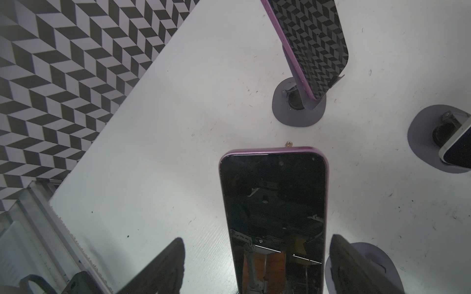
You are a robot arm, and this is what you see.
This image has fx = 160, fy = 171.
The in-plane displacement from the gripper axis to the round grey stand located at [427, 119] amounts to 0.24 metres to the right and 0.03 metres up.
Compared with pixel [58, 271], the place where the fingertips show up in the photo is higher.
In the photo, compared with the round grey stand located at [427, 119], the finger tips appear lower.
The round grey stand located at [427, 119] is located 0.29 metres from the end effector's fingertips.
